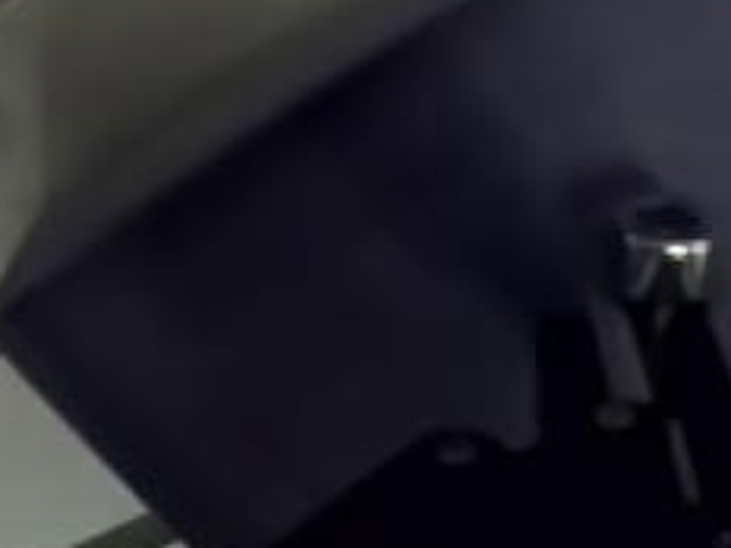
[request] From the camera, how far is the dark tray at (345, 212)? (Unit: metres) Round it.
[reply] 0.19
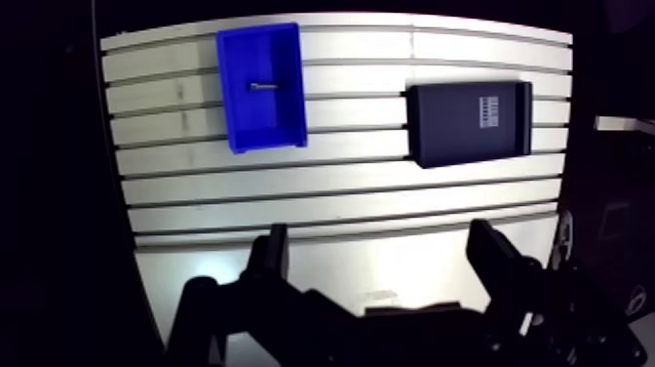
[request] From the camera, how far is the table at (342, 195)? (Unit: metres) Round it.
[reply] 0.59
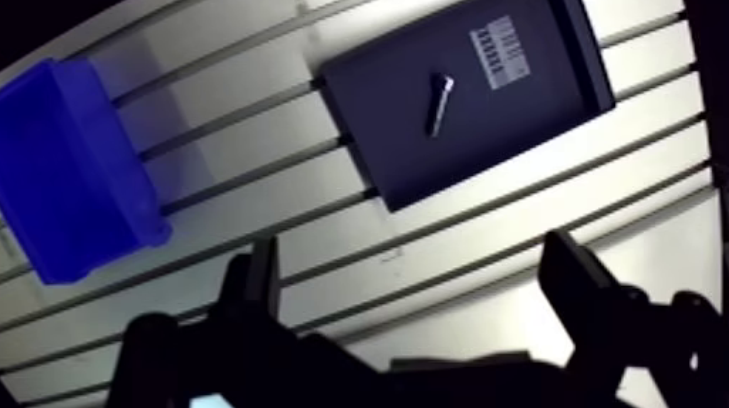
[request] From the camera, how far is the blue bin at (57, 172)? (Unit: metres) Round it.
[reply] 0.42
